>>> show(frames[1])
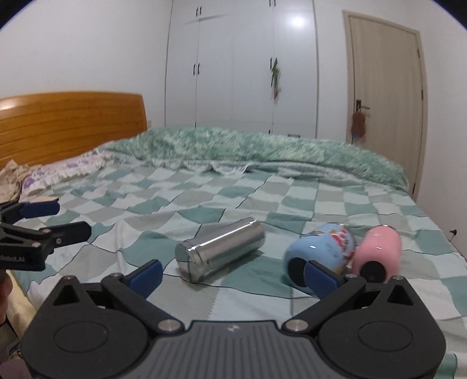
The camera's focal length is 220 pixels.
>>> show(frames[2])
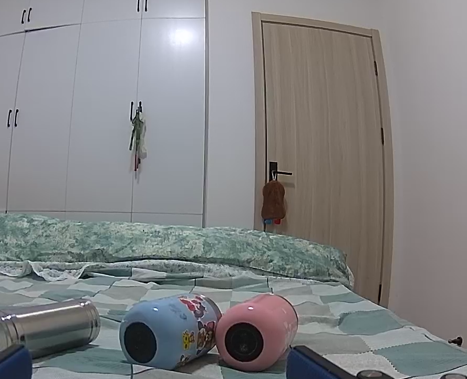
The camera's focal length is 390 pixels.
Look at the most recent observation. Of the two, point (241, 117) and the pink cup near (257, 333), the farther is point (241, 117).
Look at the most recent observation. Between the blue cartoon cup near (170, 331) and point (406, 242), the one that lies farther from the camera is point (406, 242).
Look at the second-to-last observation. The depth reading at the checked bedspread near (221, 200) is 0.622m.
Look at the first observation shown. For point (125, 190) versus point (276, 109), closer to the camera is point (125, 190).
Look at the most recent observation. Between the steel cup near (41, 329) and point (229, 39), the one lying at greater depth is point (229, 39).
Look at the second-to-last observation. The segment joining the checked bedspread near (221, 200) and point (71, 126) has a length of 1.409m.
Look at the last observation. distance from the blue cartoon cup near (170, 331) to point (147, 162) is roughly 2.059m
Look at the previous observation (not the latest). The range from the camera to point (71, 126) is 1.166m.
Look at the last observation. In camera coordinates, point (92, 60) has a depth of 2.421m.
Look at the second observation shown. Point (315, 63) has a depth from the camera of 2.543m.
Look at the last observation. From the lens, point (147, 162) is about 2.361m away.
